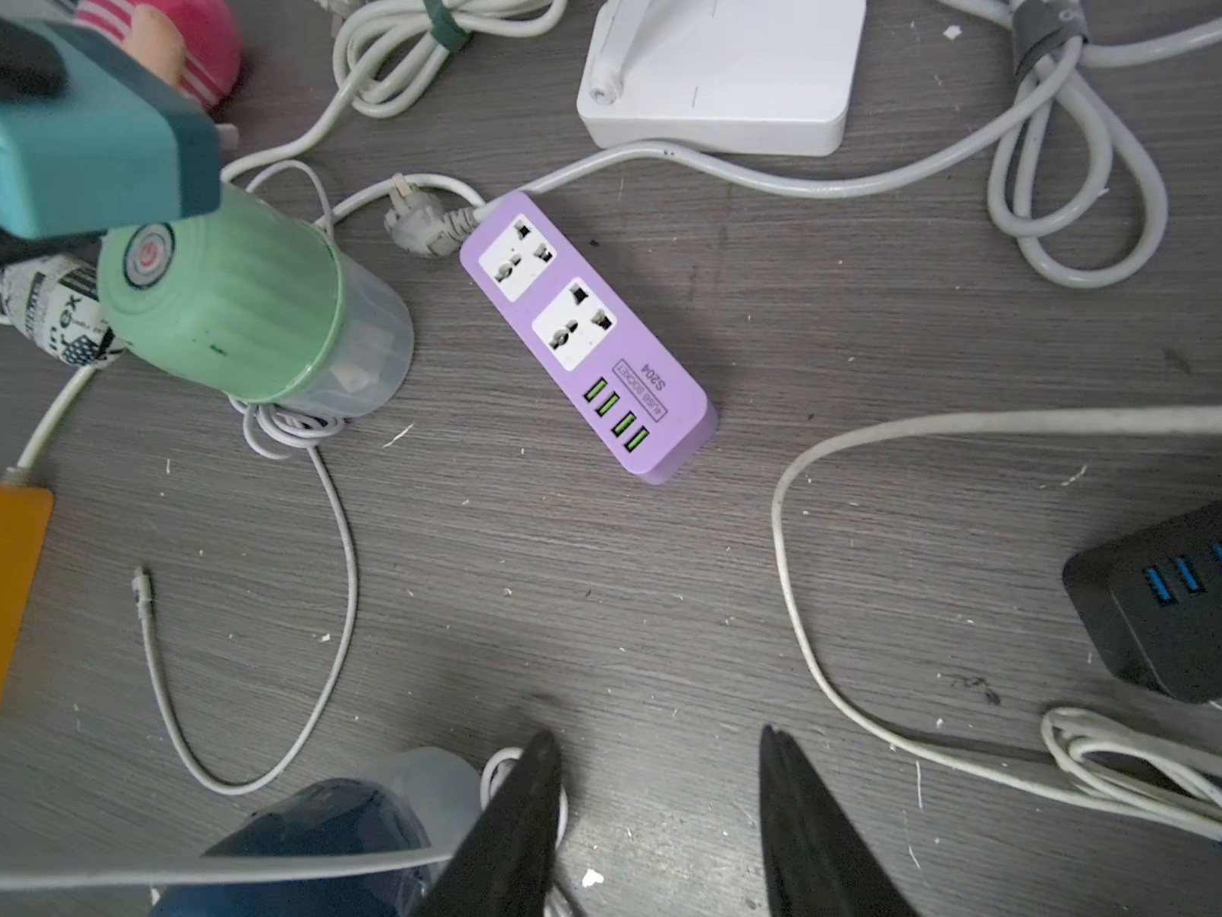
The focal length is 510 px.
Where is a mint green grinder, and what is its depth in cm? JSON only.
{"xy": [234, 297], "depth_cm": 21.1}
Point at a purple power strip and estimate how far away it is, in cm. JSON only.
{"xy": [636, 396], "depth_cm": 23.8}
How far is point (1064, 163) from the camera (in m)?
0.232
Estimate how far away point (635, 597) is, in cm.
25.6
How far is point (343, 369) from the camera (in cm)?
26.4
